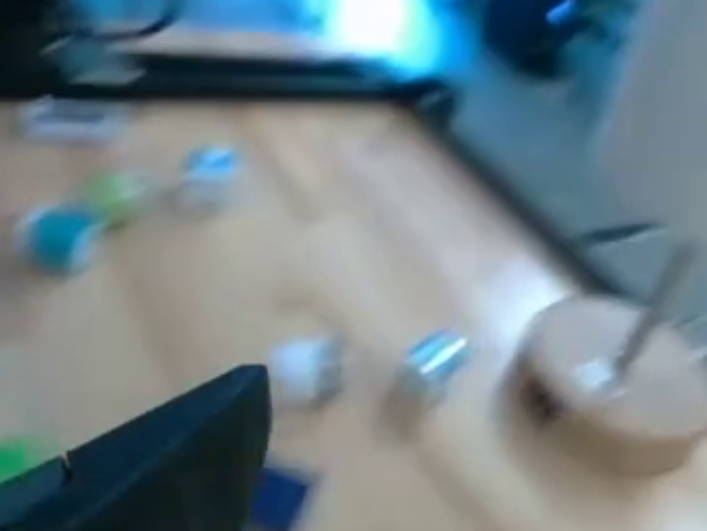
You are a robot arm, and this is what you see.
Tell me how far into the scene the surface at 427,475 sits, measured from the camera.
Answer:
Approximately 40.1 cm
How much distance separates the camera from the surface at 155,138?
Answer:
Approximately 64.0 cm
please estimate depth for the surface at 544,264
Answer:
Approximately 60.8 cm
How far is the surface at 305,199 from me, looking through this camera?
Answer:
Approximately 61.3 cm
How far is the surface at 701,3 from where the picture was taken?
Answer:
Approximately 29.5 cm
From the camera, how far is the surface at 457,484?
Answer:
Approximately 39.9 cm
